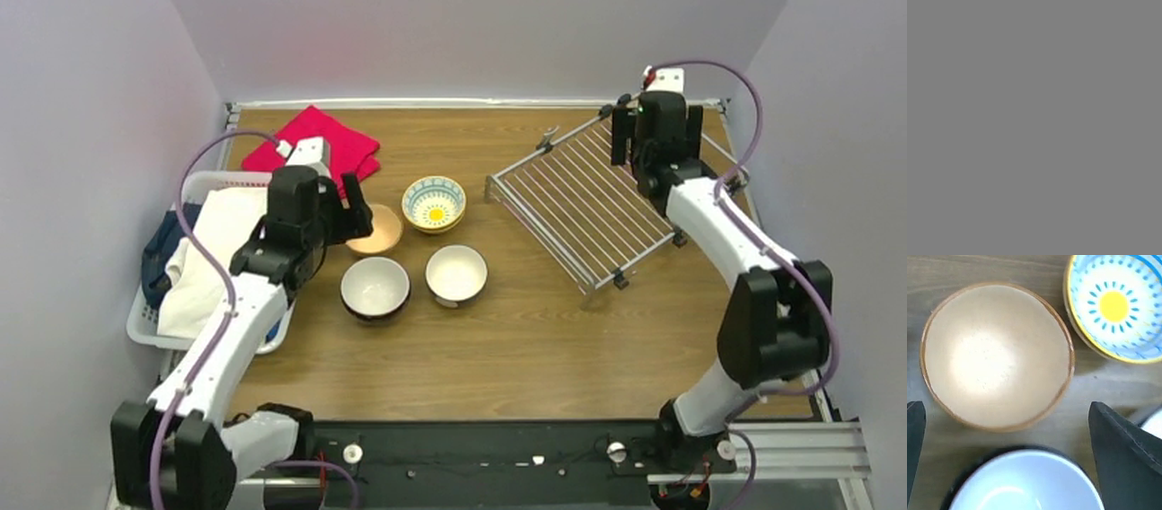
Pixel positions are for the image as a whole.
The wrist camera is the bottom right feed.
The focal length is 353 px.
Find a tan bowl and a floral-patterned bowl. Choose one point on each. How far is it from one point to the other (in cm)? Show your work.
Tan bowl: at (997, 355), depth: about 31.2 cm
Floral-patterned bowl: at (1131, 293), depth: about 33.9 cm
Difference in the image plane: about 14.2 cm
Depth difference = 33.9 - 31.2 = 2.7 cm
Distance = sqrt(difference in the image plane^2 + depth difference^2) = sqrt(14.2^2 + 2.7^2) = 14.5 cm
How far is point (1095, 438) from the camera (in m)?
0.14
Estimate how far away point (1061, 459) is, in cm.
25.0
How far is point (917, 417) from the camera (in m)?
0.14
